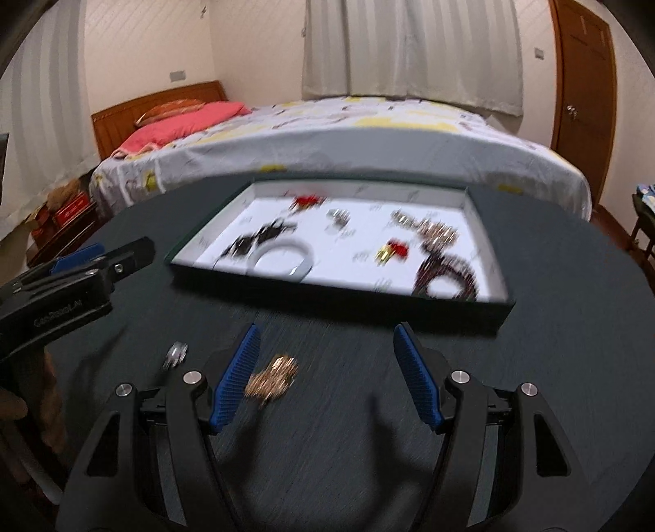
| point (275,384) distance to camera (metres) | 0.156 |
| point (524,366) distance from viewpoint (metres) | 0.142 |
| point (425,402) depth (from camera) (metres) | 0.070 |
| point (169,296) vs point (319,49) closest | point (169,296) |
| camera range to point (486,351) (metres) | 0.161 |
